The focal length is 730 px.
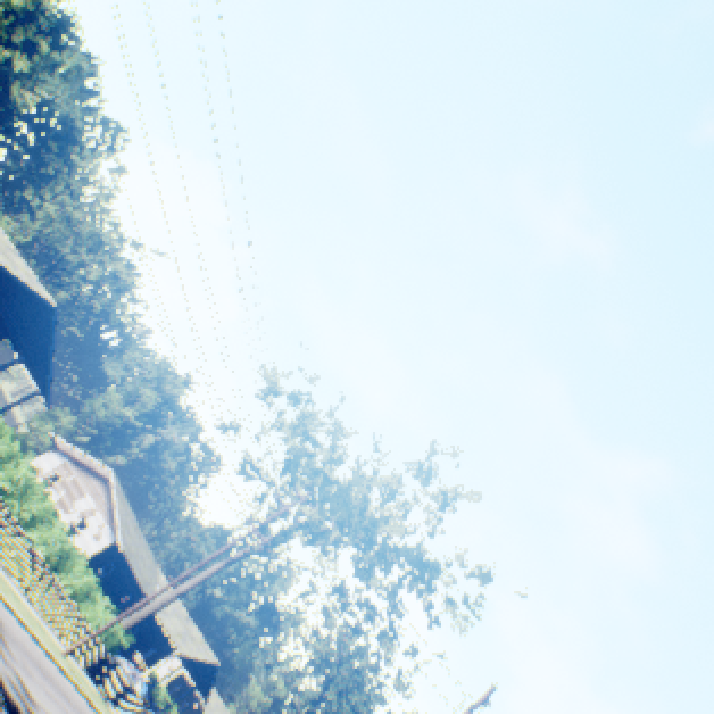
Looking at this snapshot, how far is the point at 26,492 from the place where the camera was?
136 ft

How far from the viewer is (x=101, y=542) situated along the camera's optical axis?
52.2m

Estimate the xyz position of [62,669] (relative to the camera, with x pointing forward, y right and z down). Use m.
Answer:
(27.83, -10.82, 11.53)

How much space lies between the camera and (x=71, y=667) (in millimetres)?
30263

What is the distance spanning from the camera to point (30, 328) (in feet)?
116

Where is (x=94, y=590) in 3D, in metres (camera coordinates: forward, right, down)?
(37.84, -13.17, 11.73)

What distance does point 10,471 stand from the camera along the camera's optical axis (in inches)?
1673

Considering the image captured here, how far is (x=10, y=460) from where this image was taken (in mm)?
42954

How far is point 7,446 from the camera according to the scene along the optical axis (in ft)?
143

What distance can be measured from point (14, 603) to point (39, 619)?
15.5 ft

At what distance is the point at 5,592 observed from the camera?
24.4 m

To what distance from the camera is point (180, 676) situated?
7860 cm

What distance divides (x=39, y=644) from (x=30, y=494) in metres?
17.1

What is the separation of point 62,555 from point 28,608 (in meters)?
13.0

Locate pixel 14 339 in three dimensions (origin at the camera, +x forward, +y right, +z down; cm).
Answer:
(3518, -1601, -85)

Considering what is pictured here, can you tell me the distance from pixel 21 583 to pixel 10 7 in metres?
54.0
